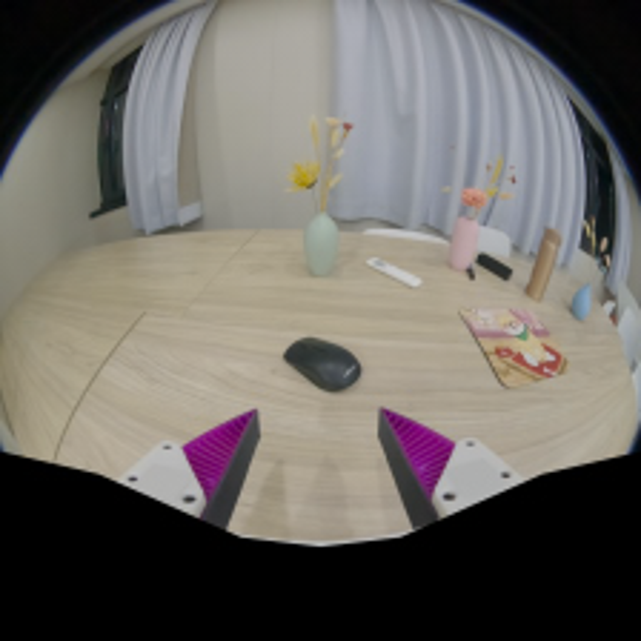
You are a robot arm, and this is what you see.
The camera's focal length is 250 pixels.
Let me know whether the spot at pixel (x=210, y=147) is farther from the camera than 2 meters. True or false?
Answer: false
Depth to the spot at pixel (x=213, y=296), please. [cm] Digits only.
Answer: 47.4
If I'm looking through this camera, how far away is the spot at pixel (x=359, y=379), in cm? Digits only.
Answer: 32.4
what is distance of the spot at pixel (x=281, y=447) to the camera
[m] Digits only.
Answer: 0.244
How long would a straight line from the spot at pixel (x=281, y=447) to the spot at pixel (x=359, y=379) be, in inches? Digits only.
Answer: 5.4
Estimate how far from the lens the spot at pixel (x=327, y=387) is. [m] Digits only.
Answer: 0.300
